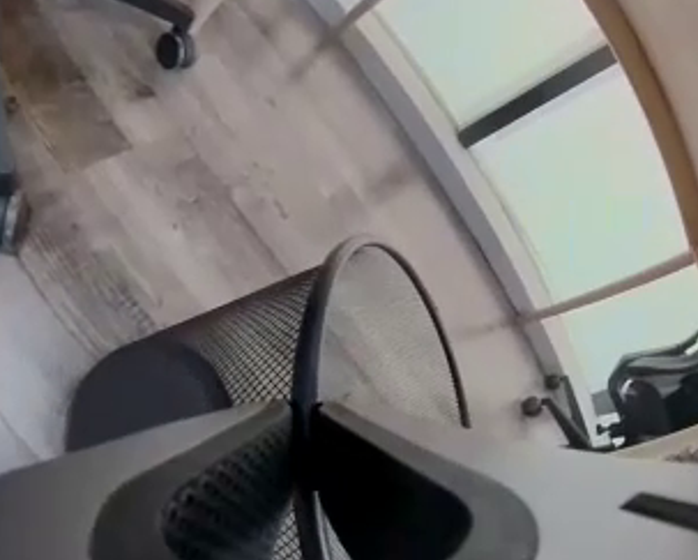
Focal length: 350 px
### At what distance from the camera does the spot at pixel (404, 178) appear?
968 mm

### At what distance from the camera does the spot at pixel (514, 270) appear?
1248 mm

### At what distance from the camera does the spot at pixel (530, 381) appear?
1234 mm

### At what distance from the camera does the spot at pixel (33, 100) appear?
290 mm

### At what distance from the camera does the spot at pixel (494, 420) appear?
924 mm

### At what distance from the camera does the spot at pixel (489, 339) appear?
1057 mm

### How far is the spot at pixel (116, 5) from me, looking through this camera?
405 mm

